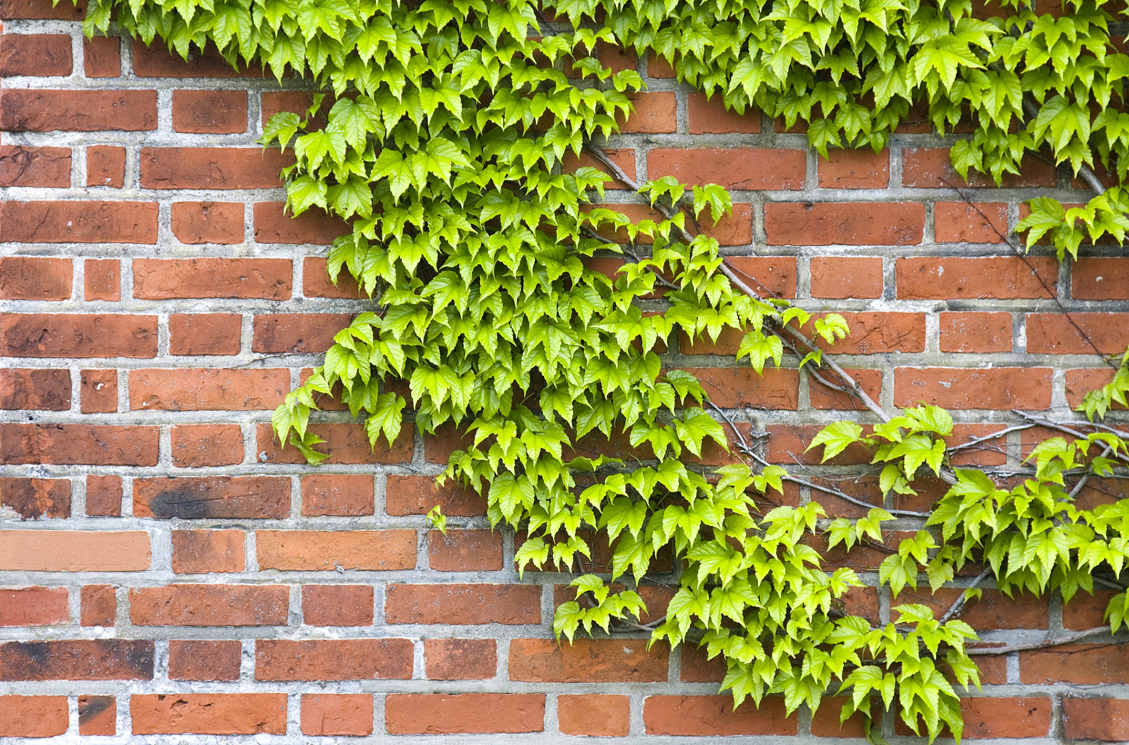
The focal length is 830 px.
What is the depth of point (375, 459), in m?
1.16
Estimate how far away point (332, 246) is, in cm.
114.6
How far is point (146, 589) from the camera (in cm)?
114.6
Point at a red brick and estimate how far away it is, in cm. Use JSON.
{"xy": [210, 605], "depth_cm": 115.0}
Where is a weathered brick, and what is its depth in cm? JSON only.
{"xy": [845, 223], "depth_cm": 115.7}
